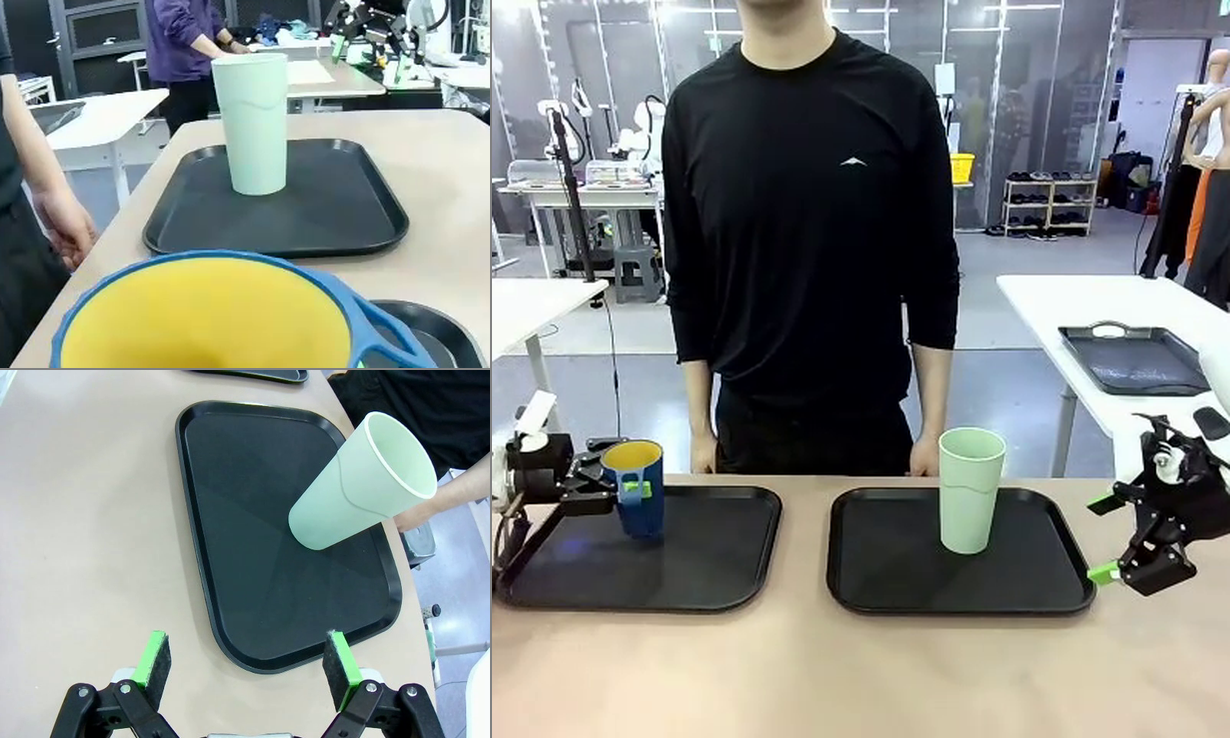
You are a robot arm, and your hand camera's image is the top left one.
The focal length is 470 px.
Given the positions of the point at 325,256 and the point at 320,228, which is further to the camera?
the point at 320,228

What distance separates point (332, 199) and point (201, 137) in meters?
0.371

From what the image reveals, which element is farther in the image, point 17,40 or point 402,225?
point 17,40

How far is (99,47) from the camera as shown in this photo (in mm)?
4596

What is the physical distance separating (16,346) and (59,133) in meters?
0.743

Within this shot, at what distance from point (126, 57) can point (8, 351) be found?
4.451 meters

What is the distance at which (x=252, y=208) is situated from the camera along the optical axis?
20.49 inches

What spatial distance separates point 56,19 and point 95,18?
443mm

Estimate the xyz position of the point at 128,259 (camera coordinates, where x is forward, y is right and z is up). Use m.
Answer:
(0.427, -0.109, -0.071)

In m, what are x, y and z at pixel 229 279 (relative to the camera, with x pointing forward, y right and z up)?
(0.133, -0.004, -0.027)

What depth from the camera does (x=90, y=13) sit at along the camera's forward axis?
450.9 cm

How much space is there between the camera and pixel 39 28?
4527mm

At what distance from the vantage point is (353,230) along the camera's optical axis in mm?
450

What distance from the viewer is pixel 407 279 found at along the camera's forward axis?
1.210 ft

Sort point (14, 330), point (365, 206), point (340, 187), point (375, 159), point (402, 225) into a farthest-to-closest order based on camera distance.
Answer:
point (375, 159)
point (340, 187)
point (365, 206)
point (402, 225)
point (14, 330)

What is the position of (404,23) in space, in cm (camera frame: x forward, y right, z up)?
(64.3, 23.8, 24.0)

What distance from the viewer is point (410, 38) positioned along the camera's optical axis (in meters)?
0.652

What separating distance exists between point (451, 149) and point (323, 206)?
0.987 feet

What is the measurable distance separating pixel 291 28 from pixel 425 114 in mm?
3398

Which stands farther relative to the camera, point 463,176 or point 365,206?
point 463,176

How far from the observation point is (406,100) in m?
1.795

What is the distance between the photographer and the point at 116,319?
0.405 ft

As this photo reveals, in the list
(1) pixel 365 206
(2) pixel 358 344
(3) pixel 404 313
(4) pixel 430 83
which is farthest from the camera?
(4) pixel 430 83
